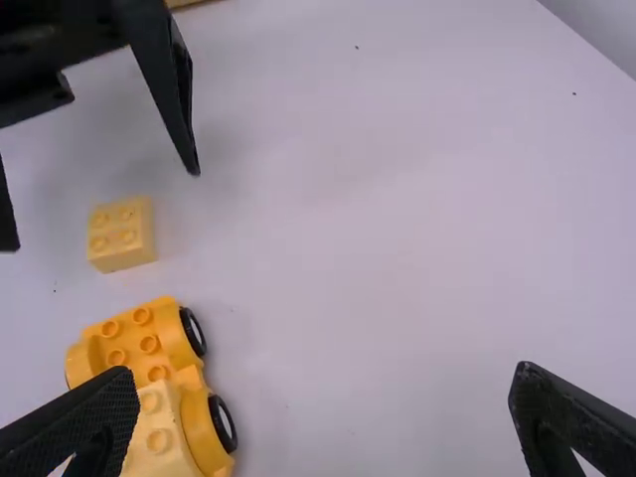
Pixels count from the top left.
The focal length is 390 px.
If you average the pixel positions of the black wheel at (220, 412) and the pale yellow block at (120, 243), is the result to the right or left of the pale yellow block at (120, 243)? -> right
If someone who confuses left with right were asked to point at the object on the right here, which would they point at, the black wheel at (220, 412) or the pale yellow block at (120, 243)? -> the pale yellow block
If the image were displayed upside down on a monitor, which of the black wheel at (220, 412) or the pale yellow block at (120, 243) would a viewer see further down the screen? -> the pale yellow block
